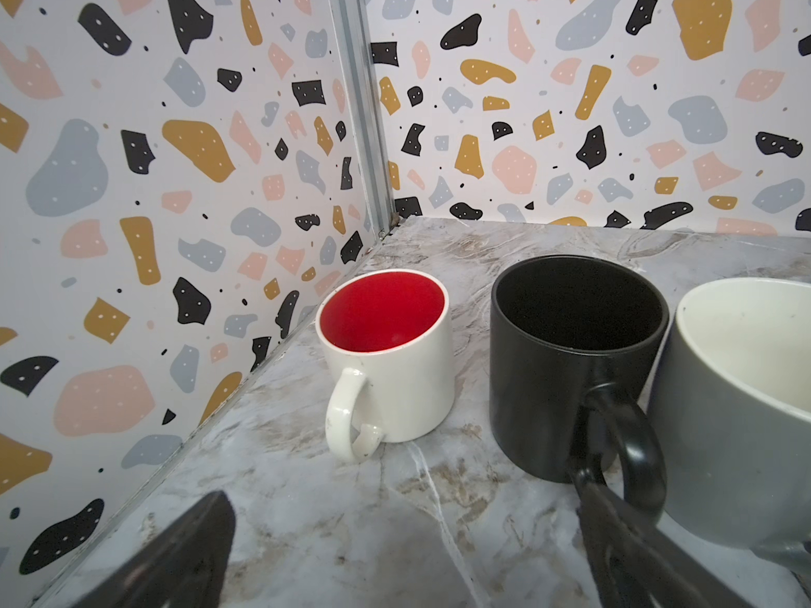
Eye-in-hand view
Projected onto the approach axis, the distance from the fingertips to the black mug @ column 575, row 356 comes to 59 mm.
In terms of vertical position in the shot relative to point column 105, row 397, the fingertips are further down.
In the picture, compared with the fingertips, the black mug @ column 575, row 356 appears higher.
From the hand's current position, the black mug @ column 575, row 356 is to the right.
